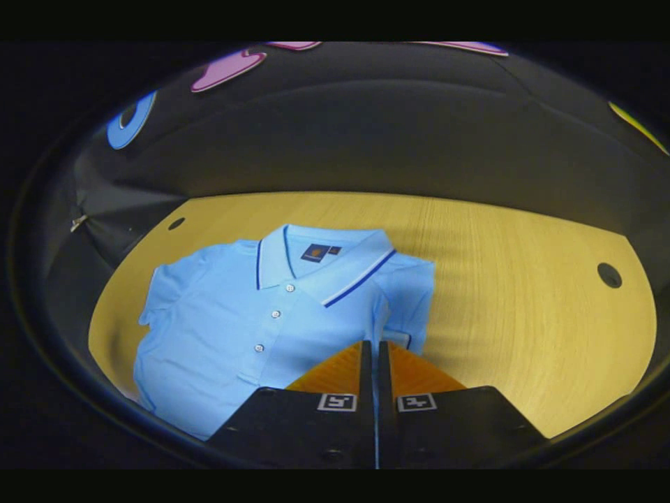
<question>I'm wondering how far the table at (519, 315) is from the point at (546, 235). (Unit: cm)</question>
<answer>17.2 centimeters.</answer>
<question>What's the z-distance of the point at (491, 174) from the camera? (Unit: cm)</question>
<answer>23.1 centimeters.</answer>
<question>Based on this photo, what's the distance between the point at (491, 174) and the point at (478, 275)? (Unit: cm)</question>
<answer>16.4 centimeters.</answer>
